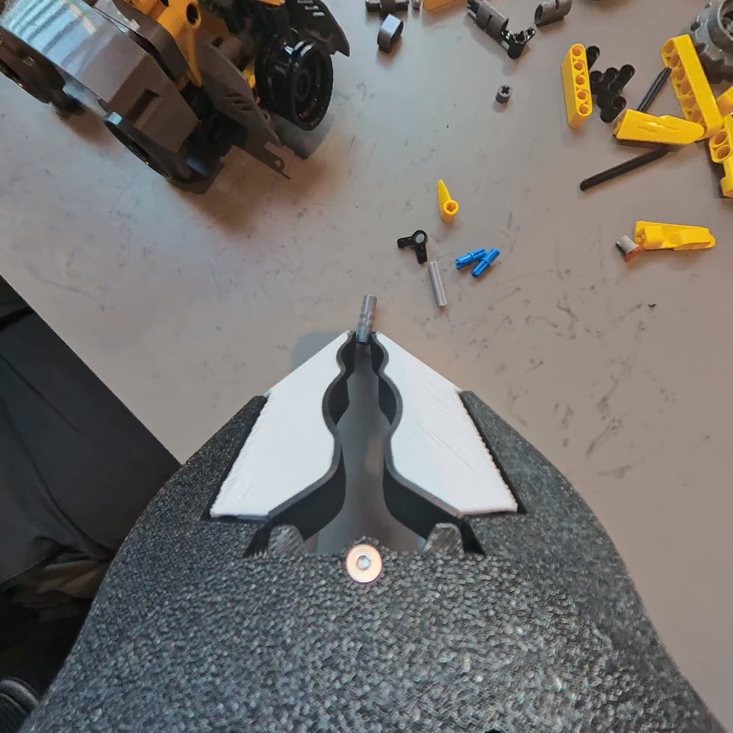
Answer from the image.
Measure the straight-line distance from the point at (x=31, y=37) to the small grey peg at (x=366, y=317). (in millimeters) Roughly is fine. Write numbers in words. one hundred fifty-three millimetres
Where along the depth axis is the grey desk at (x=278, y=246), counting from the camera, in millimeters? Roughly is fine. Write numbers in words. one hundred sixty-four millimetres
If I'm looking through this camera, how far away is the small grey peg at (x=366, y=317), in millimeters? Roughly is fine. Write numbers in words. one hundred fifty-three millimetres
